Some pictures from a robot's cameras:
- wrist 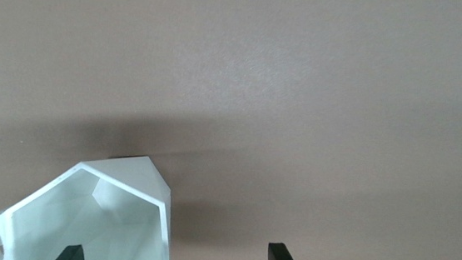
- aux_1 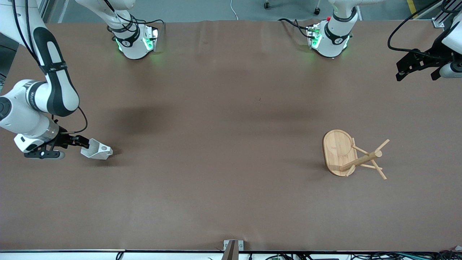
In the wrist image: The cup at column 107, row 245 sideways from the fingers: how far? 50 millimeters left.
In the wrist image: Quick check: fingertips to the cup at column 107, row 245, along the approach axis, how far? About 53 millimeters.
